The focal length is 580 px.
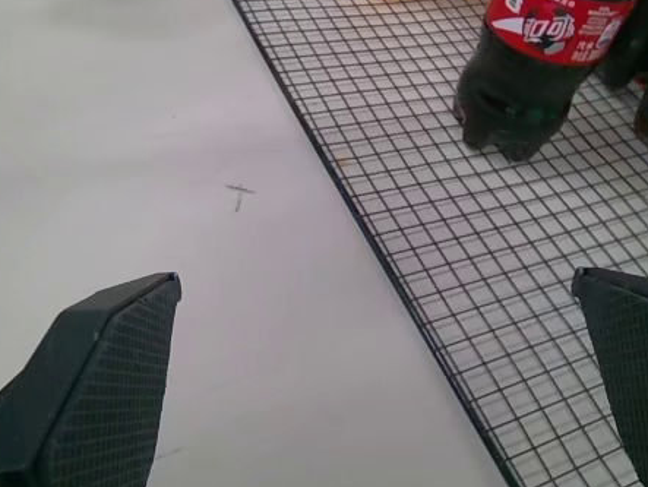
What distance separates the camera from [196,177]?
0.273 meters

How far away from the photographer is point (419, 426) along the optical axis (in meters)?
0.216

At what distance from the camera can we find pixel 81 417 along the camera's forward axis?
0.205 ft

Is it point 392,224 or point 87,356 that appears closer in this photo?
point 87,356

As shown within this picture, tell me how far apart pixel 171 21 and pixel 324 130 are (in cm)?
12.2

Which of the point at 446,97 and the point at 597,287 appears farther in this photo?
the point at 446,97

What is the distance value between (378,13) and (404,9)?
0.022m

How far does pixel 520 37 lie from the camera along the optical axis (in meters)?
0.270

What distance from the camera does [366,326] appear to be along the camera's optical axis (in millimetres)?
239

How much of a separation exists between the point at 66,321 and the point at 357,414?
15.8 cm

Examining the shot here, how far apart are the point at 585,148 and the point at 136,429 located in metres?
0.332

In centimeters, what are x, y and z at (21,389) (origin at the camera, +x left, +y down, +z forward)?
(3.3, 1.6, 6.2)

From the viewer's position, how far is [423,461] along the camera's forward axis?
207 mm

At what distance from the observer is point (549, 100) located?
0.288 meters

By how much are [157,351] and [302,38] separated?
0.308 m

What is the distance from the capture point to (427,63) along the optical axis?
370mm

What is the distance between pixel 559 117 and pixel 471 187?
57 mm

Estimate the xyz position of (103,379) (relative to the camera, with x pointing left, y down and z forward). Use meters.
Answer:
(0.026, 0.016, 0.068)

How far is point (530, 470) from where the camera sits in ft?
0.701

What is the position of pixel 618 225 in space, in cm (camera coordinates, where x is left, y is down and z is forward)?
(-15.8, -0.9, 30.8)

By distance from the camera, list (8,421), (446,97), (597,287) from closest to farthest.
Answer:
1. (8,421)
2. (597,287)
3. (446,97)

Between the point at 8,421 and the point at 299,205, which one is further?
the point at 299,205

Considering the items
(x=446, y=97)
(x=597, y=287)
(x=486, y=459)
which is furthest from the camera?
(x=446, y=97)
